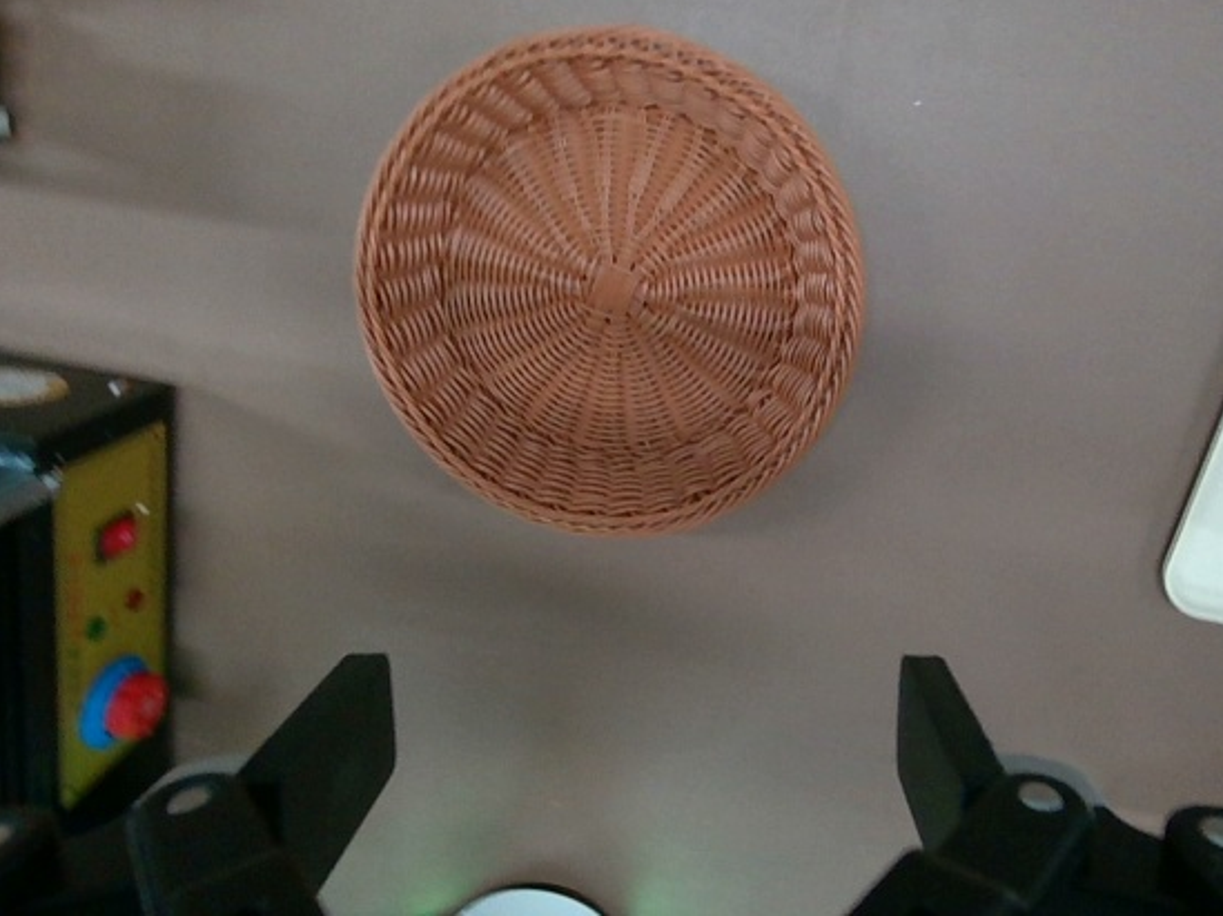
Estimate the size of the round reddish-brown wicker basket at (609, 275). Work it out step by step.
Real size ≈ 28.9 cm
Edges: (591, 29), (627, 534)
Apparent size = √((627 - 591)² + (534 - 29)²) = 506 px
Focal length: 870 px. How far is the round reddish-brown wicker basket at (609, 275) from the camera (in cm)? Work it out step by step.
Depth = focal length × real size / apparent size = 870 × 28.9 / 506 = 49.7 cm
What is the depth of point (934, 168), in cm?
52.1
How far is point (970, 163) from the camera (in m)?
0.520
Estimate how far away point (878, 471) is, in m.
0.575
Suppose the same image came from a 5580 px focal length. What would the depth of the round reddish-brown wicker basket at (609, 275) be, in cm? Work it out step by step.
Depth = focal length × real size / apparent size = 5580 × 28.9 / 506 = 318.7 cm
